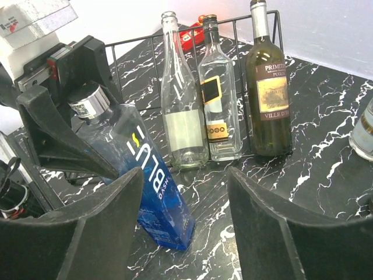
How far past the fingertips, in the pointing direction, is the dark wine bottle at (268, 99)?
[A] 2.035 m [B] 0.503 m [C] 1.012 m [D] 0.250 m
D
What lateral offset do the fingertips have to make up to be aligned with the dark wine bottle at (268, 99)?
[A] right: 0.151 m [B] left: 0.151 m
A
